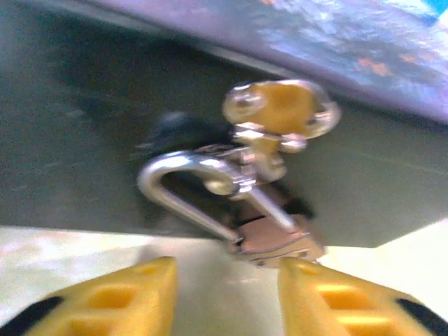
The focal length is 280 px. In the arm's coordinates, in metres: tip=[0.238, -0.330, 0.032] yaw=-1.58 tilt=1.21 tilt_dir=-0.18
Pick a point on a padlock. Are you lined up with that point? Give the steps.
Padlock: pixel (273, 238)
Going straight down, the gripper lands at: (207, 269)
Offset right in the image ≈ 0.014 m
Offset up in the image ≈ 0.005 m
Image right, in the arm's axes = (cos(yaw), sin(yaw)) = (cos(-1.58), sin(-1.58)) = (-0.009, -1.000)
Image up, in the arm's axes = (-sin(yaw), cos(yaw)) = (1.000, -0.009)
Move = offset right * image right + offset up * image up = 0.014 * (-0.009, -1.000) + 0.005 * (1.000, -0.009) = (0.005, -0.014) m
Goal = tip + move = (0.238, -0.330) + (0.005, -0.014) = (0.243, -0.344) m
Length of the move = sqrt(0.005^2 + (-0.014)^2) = 0.015 m
Lined up (within 0.02 m)? 0.015 < 0.02, so yes
